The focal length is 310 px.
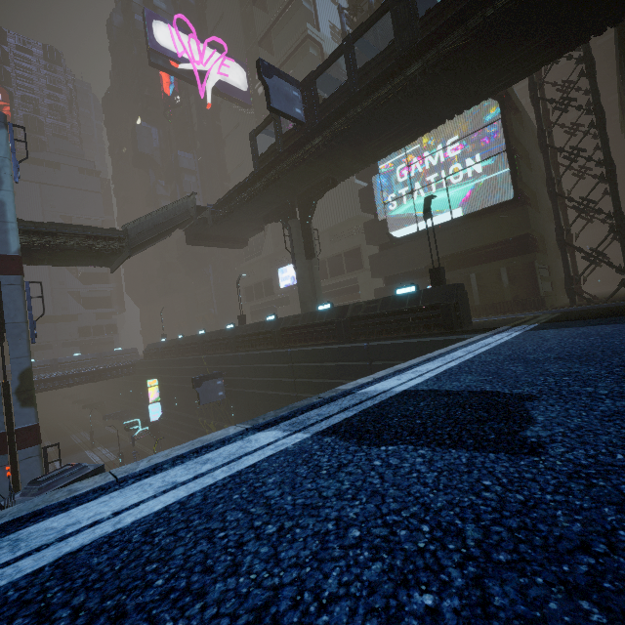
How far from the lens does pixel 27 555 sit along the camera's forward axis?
1731 millimetres

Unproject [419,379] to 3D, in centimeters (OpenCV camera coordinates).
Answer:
(162, 101, 473)

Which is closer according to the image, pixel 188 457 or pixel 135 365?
pixel 188 457

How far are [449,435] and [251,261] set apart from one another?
4799 cm

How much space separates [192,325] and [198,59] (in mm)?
44247

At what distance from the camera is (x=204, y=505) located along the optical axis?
1985 millimetres

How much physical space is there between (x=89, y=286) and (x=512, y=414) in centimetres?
9104

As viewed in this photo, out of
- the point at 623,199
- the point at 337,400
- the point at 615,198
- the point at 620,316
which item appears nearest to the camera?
the point at 337,400

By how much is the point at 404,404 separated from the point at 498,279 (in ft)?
67.9

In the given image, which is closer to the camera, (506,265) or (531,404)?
(531,404)

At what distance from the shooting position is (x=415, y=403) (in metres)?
3.51

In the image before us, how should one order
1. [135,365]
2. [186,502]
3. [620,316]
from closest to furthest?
[186,502] < [620,316] < [135,365]

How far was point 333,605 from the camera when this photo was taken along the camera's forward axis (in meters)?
1.14

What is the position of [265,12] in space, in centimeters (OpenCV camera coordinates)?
(-648, -4111, 4278)

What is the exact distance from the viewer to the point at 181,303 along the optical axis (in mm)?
67750

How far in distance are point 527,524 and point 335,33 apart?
181ft

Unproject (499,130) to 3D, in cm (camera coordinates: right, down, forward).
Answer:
(1184, -1153, 1978)

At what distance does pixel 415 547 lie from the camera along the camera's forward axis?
1.37 metres

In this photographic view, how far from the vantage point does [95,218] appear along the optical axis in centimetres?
7756

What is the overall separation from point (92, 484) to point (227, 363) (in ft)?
77.8

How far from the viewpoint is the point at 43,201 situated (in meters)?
70.9

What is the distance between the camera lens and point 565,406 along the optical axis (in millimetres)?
2756

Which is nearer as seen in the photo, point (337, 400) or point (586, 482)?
point (586, 482)
